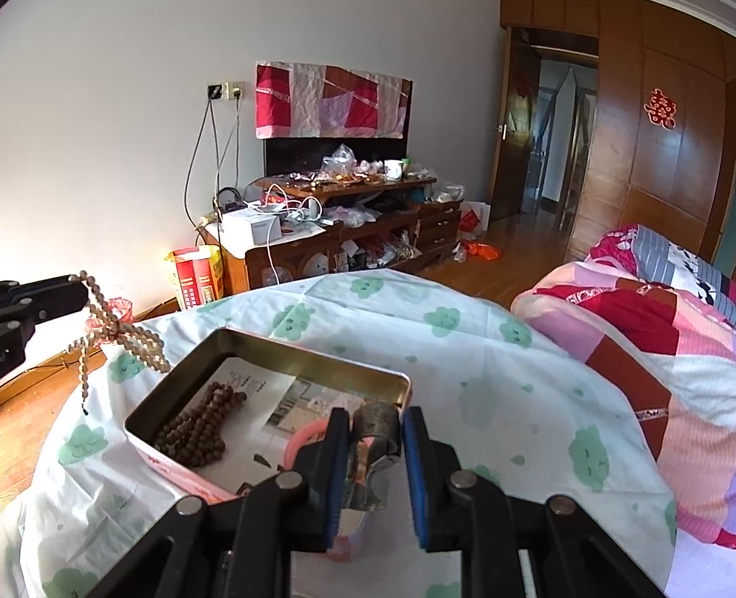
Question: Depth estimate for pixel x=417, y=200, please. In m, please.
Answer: 1.79 m

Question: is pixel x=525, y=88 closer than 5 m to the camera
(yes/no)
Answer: Yes

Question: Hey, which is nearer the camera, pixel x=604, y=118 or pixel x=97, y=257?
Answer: Pixel x=97, y=257

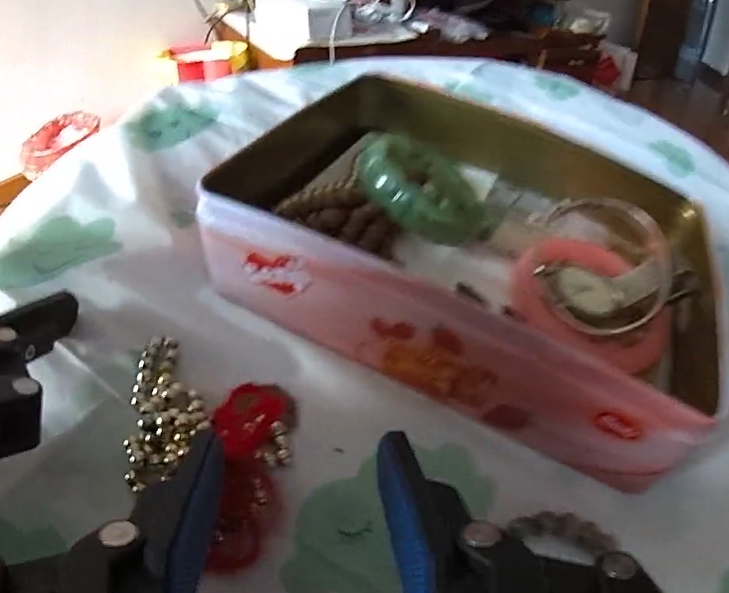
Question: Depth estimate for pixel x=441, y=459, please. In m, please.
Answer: 0.15 m

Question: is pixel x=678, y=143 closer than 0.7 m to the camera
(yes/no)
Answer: Yes

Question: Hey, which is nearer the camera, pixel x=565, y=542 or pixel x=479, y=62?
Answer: Pixel x=565, y=542

